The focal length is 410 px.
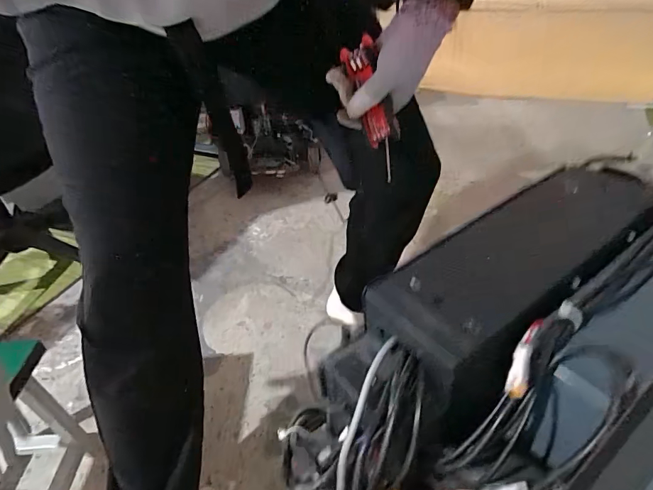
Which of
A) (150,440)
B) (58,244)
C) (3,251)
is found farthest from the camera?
(58,244)

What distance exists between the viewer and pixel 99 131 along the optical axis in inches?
20.61

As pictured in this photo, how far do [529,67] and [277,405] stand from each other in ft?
6.779

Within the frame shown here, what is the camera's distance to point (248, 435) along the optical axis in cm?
83.1

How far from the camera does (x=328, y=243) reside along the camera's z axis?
1306mm

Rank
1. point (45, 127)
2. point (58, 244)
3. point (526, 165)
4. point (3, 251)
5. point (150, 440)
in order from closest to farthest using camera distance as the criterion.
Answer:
1. point (45, 127)
2. point (150, 440)
3. point (3, 251)
4. point (58, 244)
5. point (526, 165)

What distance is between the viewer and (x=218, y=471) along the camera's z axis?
30.99 inches

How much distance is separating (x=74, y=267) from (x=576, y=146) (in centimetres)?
204.4

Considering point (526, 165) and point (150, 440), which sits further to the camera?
point (526, 165)

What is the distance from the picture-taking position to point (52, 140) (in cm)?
49.3

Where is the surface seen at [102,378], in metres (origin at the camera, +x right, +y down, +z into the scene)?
(-0.292, 0.173, 0.534)

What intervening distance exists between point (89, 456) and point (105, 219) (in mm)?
535

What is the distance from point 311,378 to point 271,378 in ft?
0.315

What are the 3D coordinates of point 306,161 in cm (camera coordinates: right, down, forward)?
(-7.5, -30.8, 151.3)

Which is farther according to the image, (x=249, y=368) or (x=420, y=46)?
(x=249, y=368)

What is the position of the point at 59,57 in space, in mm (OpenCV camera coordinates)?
(-311, -219, 479)

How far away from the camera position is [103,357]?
537 mm

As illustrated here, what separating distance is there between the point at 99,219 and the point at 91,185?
43 millimetres

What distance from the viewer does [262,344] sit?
39.69 inches

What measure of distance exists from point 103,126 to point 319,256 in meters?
0.821

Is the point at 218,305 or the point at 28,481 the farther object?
the point at 218,305

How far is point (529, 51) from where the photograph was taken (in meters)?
2.068

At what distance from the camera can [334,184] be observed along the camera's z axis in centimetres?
106.1
